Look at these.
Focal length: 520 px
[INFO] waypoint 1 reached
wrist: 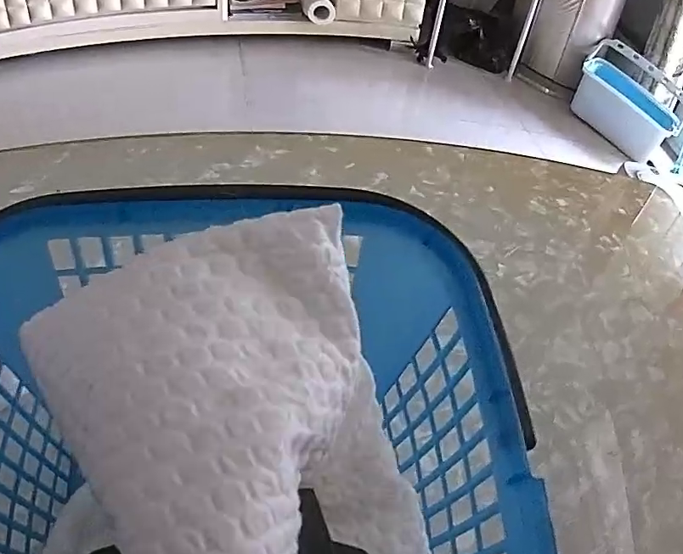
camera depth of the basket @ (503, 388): 131 mm.
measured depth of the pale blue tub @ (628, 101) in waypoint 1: 1313 mm.
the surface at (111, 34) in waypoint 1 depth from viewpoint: 1237 mm.
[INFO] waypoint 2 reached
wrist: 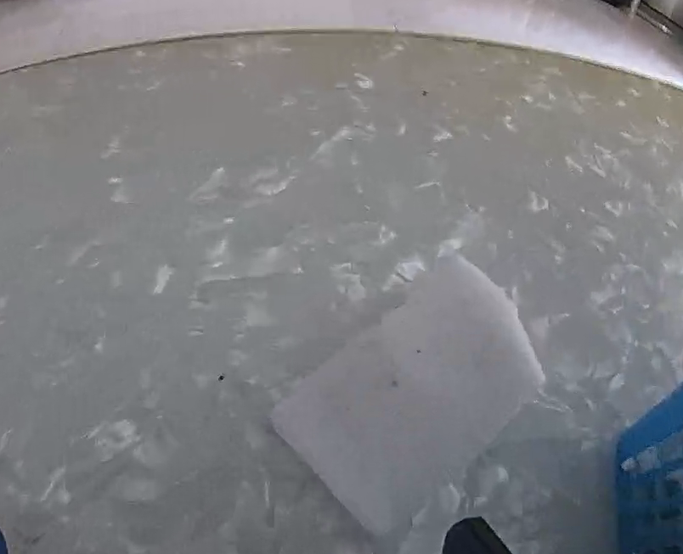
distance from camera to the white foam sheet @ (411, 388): 167 mm.
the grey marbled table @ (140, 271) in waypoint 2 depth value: 187 mm.
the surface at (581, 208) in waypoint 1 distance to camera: 421 mm.
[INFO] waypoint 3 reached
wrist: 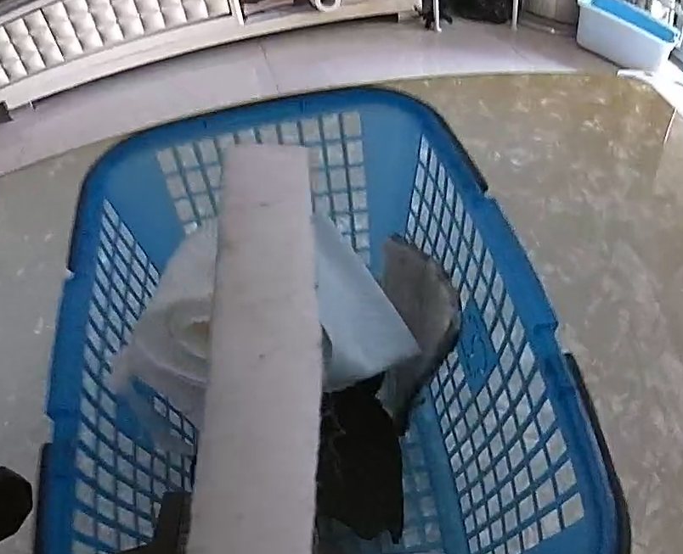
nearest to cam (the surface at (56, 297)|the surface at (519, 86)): The surface at (56, 297).
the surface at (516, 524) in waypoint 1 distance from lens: 111 mm.
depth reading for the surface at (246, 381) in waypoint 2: 166 mm.
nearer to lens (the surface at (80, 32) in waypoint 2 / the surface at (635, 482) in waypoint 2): The surface at (635, 482) in waypoint 2.
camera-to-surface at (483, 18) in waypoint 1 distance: 1507 mm.
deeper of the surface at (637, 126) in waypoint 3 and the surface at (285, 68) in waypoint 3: The surface at (285, 68) in waypoint 3.
